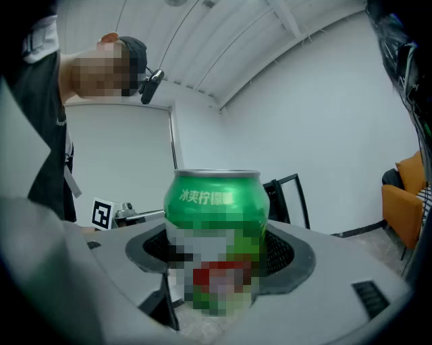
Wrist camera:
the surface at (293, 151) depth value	1.21 meters
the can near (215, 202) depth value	0.06 meters
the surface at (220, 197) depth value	0.06 meters
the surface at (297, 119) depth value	1.09 meters
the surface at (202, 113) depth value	1.69 meters
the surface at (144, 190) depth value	1.01 meters
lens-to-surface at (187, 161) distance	1.20 meters
